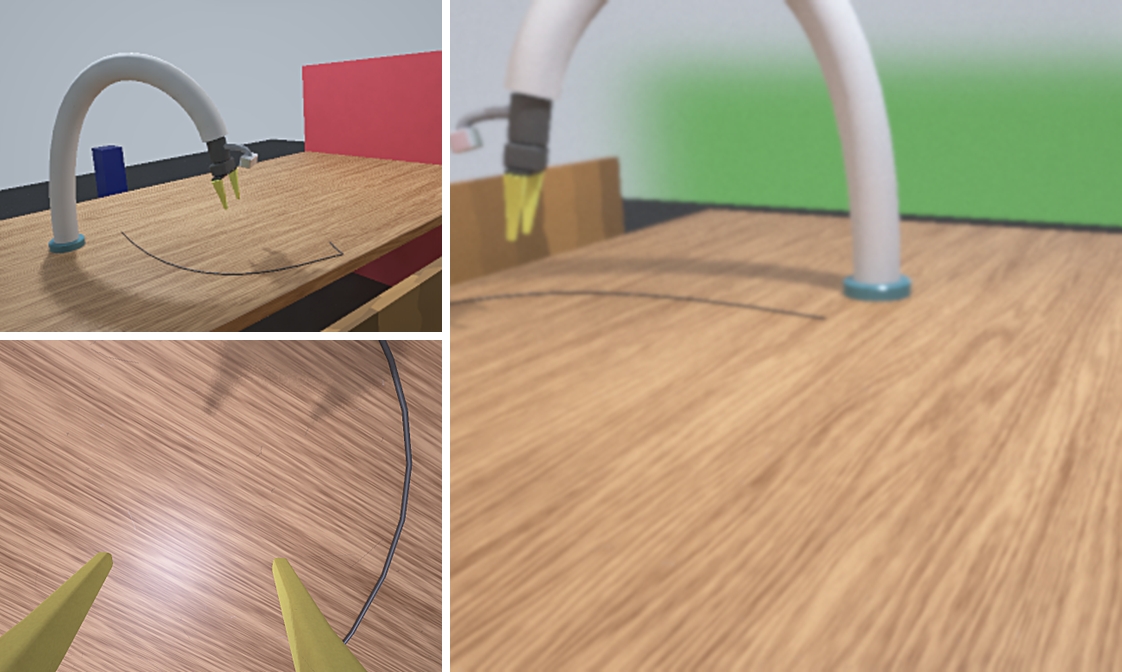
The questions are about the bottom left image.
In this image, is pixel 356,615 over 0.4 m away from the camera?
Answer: no
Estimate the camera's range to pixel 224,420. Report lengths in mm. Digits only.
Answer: 191
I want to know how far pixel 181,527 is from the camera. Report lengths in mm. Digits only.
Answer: 215
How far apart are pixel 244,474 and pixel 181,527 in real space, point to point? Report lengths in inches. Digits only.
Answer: 2.7
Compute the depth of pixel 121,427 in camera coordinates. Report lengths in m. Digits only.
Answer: 0.196
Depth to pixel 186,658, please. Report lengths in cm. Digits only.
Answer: 25.1
